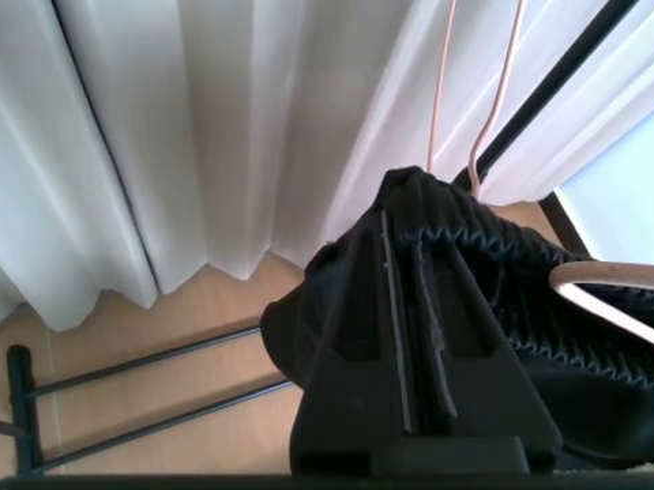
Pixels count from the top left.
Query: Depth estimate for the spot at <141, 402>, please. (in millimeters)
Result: 1079 millimeters or so.
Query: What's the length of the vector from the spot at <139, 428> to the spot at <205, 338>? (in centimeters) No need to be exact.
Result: About 25 centimeters.
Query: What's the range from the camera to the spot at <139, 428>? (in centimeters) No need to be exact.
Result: Looks like 105 centimeters.
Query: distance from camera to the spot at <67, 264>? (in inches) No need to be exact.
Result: About 36 inches.
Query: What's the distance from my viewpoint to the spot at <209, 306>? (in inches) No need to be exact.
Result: 48 inches from the camera.
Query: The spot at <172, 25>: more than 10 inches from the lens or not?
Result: Yes
